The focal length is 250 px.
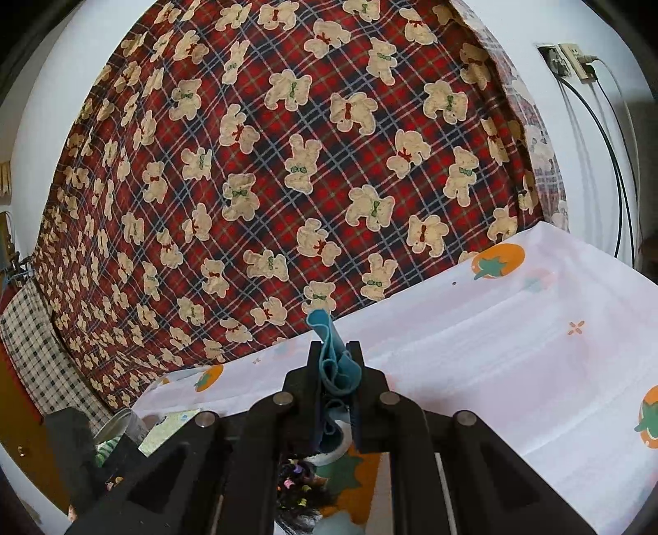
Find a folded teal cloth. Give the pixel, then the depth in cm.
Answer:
(333, 358), 9.1 cm

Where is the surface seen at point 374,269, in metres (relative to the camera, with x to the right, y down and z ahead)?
(0.067, -0.022, 0.393)

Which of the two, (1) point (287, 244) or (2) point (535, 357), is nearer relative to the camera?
(2) point (535, 357)

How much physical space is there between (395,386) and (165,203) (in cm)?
44.4

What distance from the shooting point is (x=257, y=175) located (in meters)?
0.327

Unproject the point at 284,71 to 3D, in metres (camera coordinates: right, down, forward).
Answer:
(-0.065, -0.293, 0.254)

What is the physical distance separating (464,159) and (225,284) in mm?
432

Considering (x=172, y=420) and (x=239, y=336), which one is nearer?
(x=172, y=420)

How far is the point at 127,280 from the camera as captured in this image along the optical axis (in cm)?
43.0

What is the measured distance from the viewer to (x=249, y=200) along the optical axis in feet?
1.125

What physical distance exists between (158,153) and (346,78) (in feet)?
1.055

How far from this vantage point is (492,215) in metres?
0.328

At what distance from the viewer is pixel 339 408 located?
0.299 feet

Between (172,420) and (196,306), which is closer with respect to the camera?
(172,420)

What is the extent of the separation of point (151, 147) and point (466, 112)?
50.4cm

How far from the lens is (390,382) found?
247mm

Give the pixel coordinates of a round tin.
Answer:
(119, 428)

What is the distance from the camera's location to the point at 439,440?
64 mm

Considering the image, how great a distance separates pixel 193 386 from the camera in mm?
498
